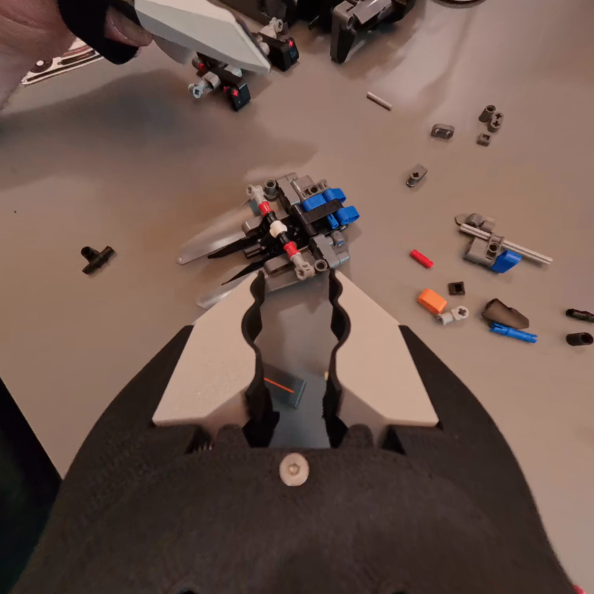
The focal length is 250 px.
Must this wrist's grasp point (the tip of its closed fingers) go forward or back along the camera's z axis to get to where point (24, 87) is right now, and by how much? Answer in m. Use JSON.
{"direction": "forward", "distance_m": 0.076}

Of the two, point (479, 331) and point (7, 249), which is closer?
point (479, 331)

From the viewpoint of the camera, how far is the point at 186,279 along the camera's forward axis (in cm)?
17.2

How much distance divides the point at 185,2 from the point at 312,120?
106 mm

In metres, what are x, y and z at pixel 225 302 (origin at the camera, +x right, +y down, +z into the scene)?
(-0.030, 0.002, 0.104)

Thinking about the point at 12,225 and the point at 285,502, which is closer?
the point at 285,502

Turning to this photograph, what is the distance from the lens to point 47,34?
0.491ft

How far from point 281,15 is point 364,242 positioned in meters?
0.22

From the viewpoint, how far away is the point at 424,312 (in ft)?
0.51

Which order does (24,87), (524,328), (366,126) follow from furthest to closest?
(24,87) → (366,126) → (524,328)

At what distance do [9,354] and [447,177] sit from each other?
0.32 meters

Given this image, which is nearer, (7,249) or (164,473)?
(164,473)

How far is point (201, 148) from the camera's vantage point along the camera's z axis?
0.656 ft

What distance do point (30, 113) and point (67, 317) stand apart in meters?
0.20

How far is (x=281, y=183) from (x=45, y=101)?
9.70 inches

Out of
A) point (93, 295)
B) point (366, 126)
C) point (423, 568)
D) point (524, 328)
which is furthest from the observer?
point (366, 126)

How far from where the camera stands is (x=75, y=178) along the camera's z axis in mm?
199

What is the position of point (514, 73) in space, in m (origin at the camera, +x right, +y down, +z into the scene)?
(0.174, -0.179, 0.200)

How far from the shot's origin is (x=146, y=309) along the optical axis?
16.8 centimetres

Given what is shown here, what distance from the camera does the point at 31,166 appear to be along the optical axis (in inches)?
8.06

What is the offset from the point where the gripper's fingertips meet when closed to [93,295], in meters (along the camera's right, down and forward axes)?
(-0.141, 0.014, 0.020)

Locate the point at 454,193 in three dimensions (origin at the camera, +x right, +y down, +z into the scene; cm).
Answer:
(11.1, -7.3, 17.6)

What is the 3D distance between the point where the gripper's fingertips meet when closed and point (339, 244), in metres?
0.04

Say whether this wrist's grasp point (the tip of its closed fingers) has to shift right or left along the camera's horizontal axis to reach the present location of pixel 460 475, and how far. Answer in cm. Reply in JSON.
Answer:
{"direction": "right", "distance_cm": 3.4}

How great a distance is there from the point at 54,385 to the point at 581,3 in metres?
0.51

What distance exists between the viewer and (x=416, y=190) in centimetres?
17.9

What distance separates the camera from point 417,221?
0.17 metres
